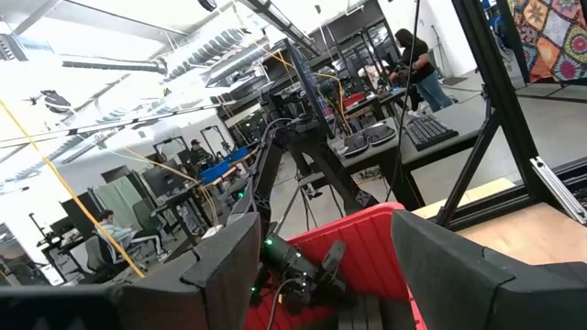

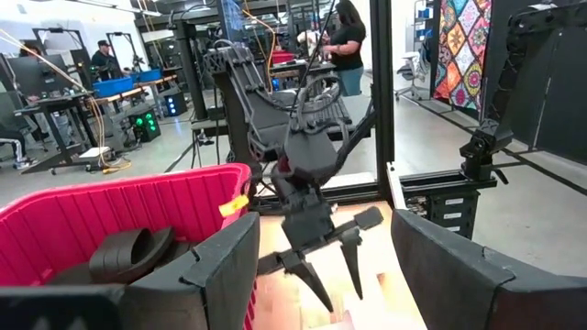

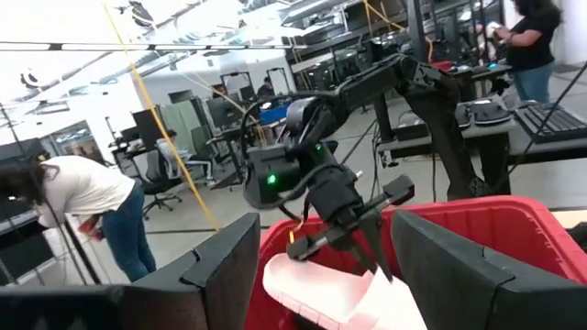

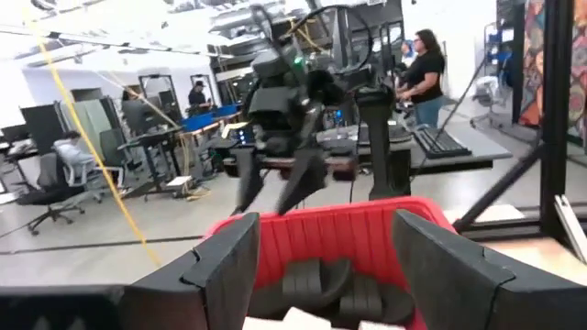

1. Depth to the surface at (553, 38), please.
About 0.57m.
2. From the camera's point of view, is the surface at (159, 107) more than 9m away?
No.
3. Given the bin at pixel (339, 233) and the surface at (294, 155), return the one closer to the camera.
The surface at (294, 155).
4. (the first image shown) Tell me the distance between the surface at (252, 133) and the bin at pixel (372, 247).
About 5.03m.
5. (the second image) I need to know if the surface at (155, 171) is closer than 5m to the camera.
Yes.
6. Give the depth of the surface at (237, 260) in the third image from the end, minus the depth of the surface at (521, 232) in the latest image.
-0.63m.
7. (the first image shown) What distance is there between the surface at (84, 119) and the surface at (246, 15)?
About 2.75m.
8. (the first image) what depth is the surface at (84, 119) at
About 4.24m.
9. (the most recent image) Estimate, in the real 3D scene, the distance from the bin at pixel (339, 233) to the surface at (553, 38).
About 0.56m.
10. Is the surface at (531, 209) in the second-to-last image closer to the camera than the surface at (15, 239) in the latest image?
Yes.
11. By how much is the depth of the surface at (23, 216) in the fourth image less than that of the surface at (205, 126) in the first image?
1.40m.
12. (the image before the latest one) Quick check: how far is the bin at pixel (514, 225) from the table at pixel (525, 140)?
About 0.72m.
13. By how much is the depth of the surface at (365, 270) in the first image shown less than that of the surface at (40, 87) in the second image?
2.78m.
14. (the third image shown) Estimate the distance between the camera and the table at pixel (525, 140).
About 0.97m.
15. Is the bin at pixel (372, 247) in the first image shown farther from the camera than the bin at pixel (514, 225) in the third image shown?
Yes.
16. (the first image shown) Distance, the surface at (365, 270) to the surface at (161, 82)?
About 4.72m.
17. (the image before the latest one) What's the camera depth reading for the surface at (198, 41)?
About 4.72m.
